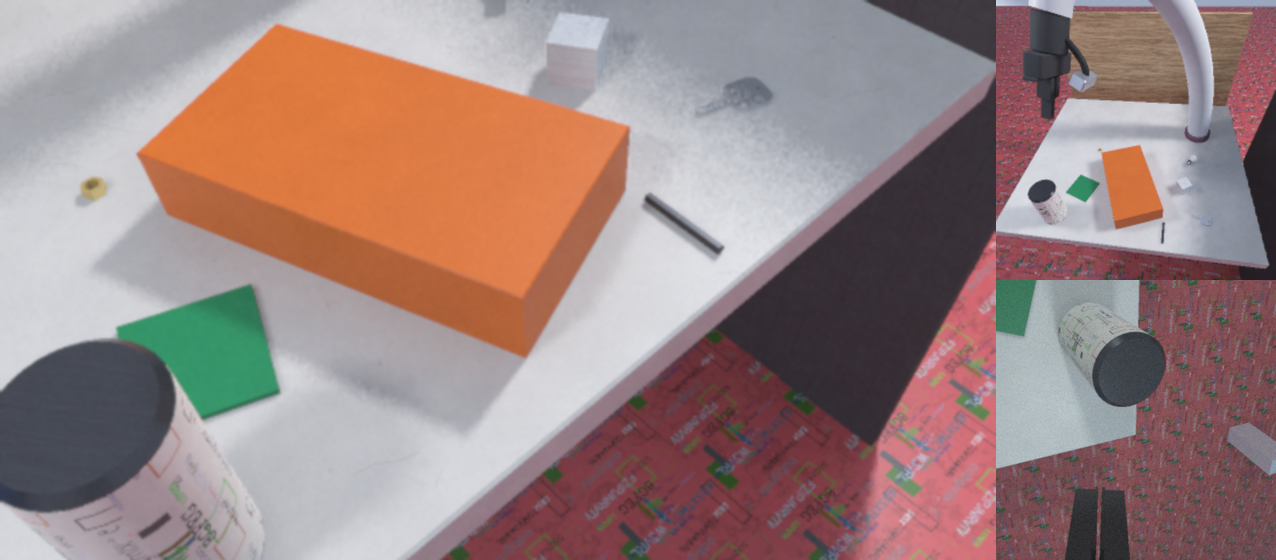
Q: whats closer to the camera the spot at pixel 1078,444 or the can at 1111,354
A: That's the can at 1111,354.
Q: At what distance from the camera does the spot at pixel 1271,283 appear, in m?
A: Looks like 1.321 m.
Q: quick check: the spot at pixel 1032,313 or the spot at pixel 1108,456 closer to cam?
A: The nearer one is the spot at pixel 1032,313.
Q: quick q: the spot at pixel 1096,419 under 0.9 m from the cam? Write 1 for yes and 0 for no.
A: 1
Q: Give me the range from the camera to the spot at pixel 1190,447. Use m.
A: I'd estimate 1.591 m.
